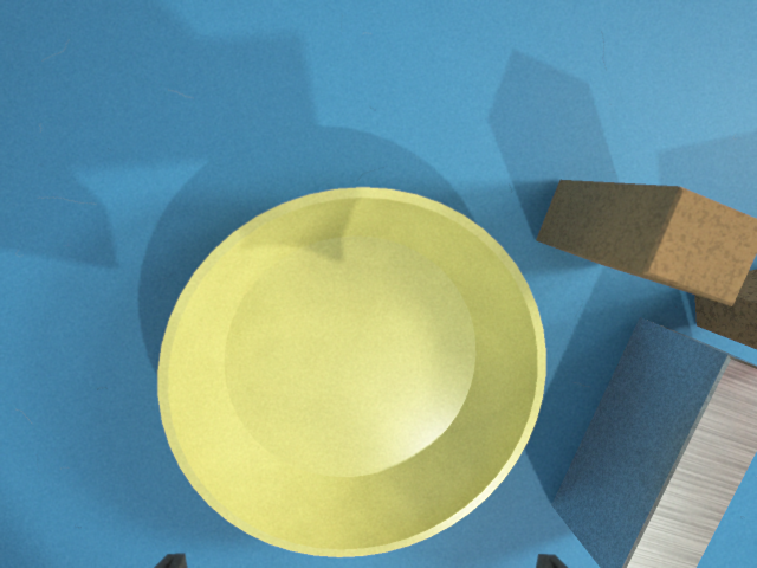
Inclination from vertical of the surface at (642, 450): 0°
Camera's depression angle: 75°
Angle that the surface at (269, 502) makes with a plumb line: 33°
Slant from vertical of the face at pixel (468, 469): 33°
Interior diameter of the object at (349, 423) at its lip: 110 mm
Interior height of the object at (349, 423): 20 mm
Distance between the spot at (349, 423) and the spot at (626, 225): 106 mm
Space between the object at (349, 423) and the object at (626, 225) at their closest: 17 mm
